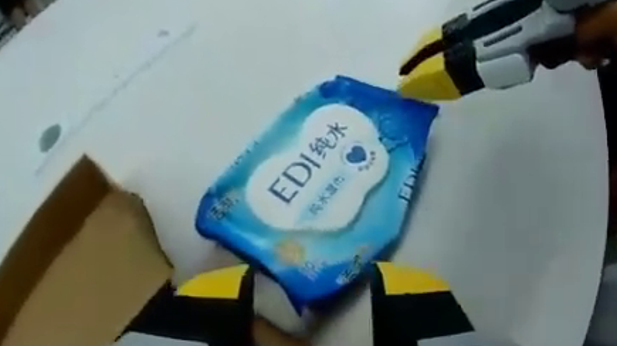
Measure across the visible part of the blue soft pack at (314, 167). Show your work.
True size ≈ 11.8 cm
Endpoints: (266, 131), (401, 233)
Size in the image = √((401 - 266)² + (233 - 131)²) = 169 px
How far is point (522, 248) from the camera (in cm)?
19.4
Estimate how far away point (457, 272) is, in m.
0.190
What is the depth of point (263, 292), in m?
0.187
